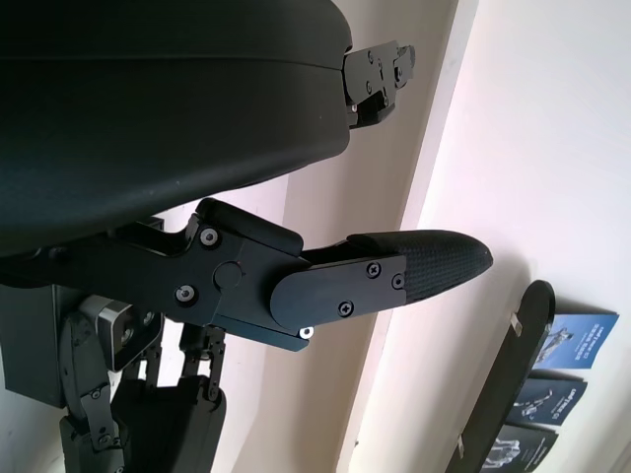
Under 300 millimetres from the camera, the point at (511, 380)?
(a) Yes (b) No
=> b
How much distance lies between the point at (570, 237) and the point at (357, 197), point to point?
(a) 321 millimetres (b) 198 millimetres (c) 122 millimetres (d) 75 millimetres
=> a
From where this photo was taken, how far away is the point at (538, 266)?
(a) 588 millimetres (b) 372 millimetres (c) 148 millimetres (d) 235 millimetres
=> a
